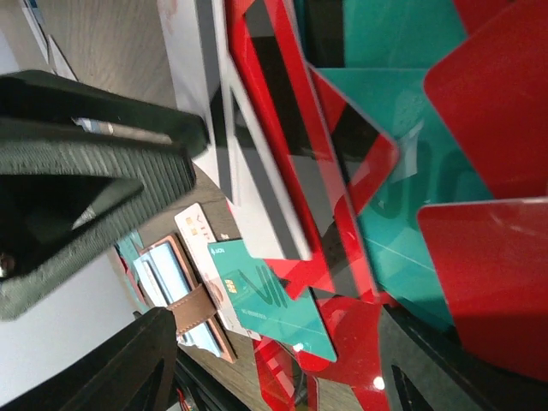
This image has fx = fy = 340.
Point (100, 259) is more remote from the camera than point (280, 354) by 0.587m.
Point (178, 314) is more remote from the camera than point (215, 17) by 0.122m.
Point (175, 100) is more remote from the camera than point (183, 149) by 0.053m.
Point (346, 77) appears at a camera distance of 0.074m.
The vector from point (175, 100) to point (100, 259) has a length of 0.719m.
